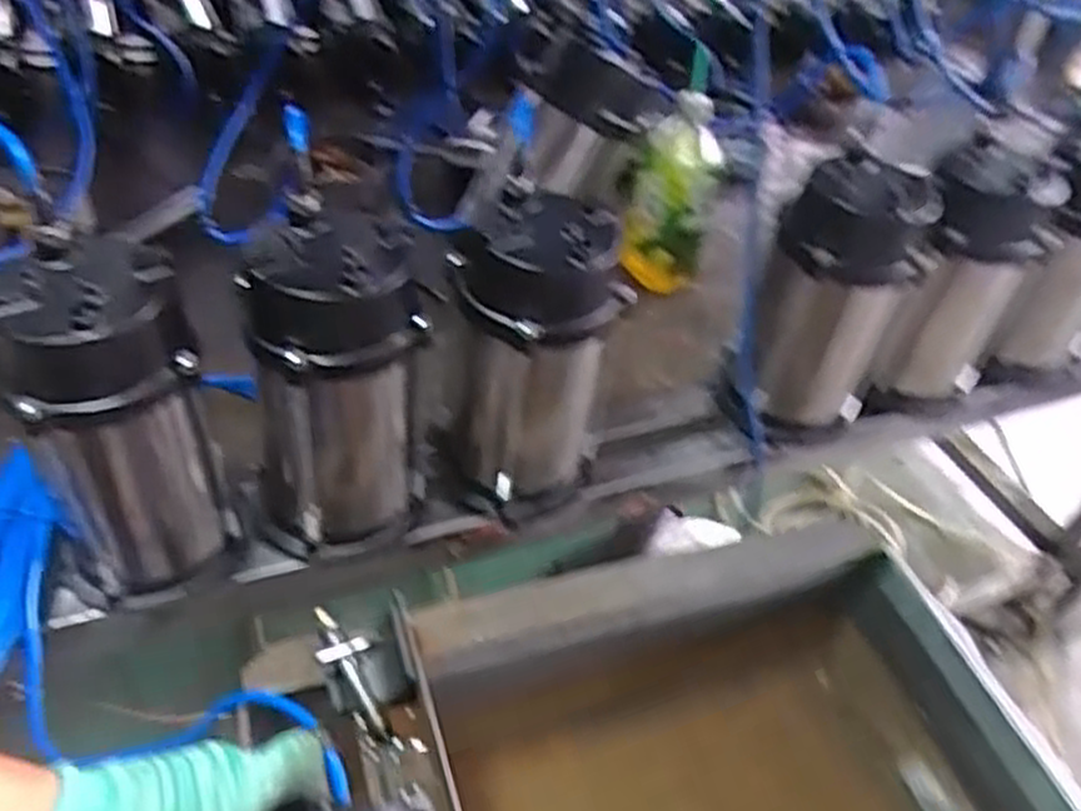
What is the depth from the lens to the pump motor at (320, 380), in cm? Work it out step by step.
Edge pixels: (307, 203), (347, 547)
True size parallel to the image plane ≈ 26.3 cm
Size in pixels = √((347 − 307)² + (547 − 203)²) = 346 px
Focal length ≈ 900 px
Depth = focal length × true size ÷ size in pixels = 900 × 26.3 ÷ 346 = 68.4 cm
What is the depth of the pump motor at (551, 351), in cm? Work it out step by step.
Edge pixels: (564, 197), (474, 509)
True size parallel to the image plane ≈ 26.4 cm
Size in pixels = √((564 − 474)² + (509 − 197)²) = 325 px
Depth = focal length × true size ÷ size in pixels = 900 × 26.4 ÷ 325 = 73.1 cm
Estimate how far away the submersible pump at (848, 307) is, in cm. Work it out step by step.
Edge pixels: (875, 156), (789, 438)
True size parallel to the image plane ≈ 26.9 cm
Size in pixels = √((875 − 789)² + (438 − 156)²) = 295 px
Depth = focal length × true size ÷ size in pixels = 900 × 26.9 ÷ 295 = 82.1 cm
